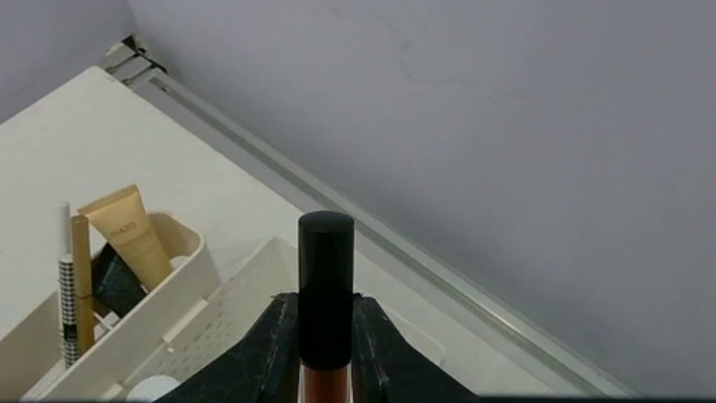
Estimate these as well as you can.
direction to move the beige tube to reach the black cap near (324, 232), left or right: right
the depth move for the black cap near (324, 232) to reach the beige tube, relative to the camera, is farther
